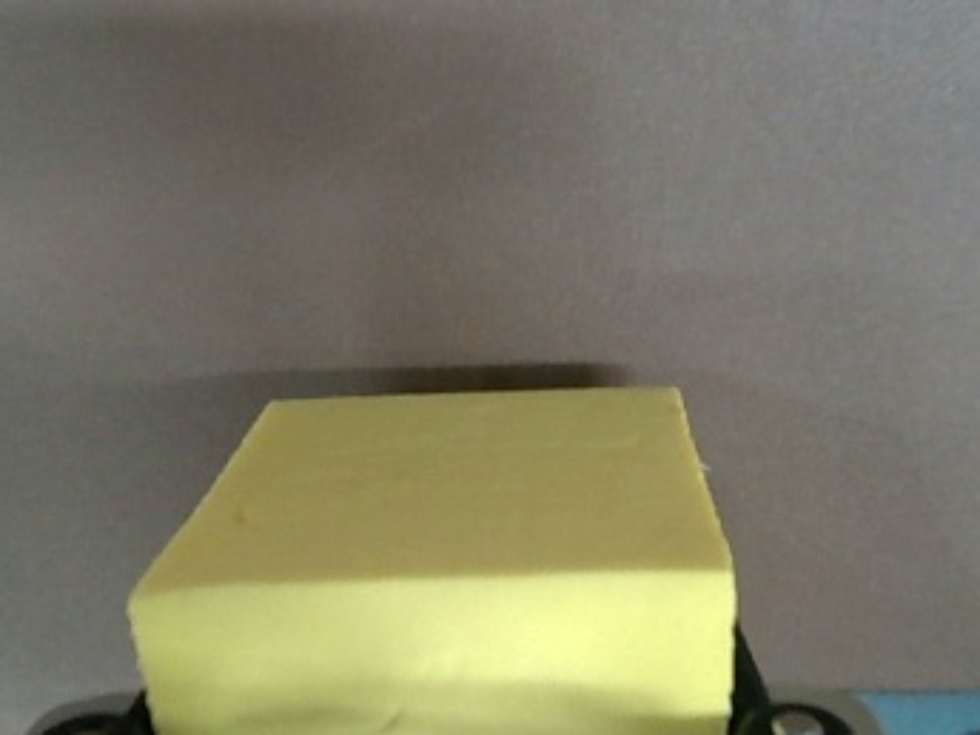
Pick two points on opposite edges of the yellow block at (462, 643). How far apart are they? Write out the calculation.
Physical span ≈ 5.9 cm
Opposite edges: (138, 643), (730, 643)
Span in pixels = 730 - 138 = 592 px
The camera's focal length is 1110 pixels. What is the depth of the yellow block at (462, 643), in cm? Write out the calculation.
Depth = focal length × physical span / span in pixels = 1110 × 5.9 / 592 = 11.1 cm
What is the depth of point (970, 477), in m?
0.187
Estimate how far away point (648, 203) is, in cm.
17.8
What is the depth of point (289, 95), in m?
0.176
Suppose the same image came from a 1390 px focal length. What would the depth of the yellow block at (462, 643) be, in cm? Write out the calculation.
Depth = focal length × physical span / span in pixels = 1390 × 5.9 / 592 = 13.9 cm
